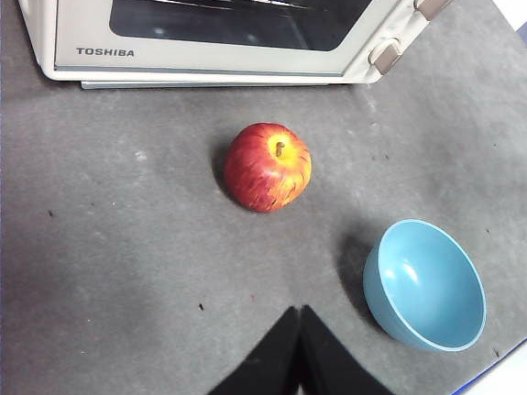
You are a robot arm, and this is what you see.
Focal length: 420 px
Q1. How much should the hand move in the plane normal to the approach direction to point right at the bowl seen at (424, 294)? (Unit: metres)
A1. 0.125 metres right and 0.151 metres down

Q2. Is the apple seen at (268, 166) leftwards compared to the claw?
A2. yes

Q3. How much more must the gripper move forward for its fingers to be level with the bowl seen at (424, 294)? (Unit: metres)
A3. 0.265 metres

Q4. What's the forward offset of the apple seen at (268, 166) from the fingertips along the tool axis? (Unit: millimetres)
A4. 226 millimetres

